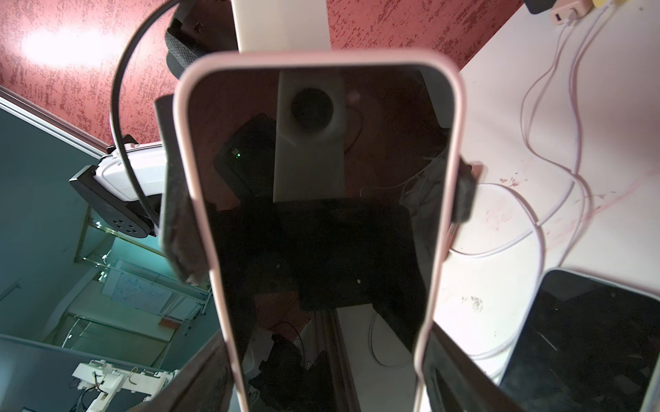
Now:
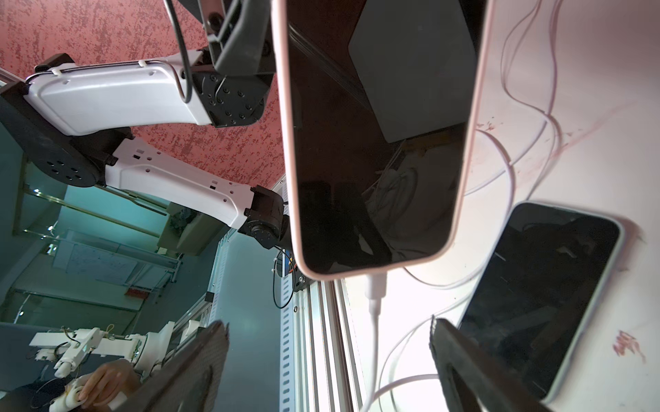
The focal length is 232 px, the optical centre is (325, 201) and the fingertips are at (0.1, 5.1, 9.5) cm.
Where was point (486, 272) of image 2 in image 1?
[519, 345]
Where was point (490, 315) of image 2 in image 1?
[526, 399]
